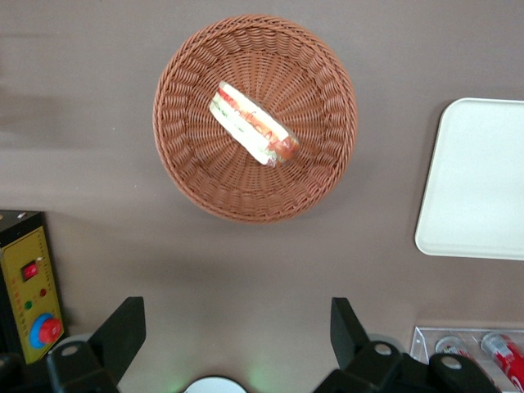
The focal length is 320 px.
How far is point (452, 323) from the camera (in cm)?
61.3
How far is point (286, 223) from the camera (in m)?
0.557
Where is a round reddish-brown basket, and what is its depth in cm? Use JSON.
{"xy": [189, 164], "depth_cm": 50.5}
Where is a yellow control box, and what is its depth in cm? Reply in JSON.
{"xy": [31, 286], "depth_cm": 52.8}
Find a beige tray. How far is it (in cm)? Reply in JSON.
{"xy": [479, 181], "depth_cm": 52.2}
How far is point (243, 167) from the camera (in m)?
0.515
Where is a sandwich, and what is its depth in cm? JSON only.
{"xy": [253, 124], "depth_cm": 41.0}
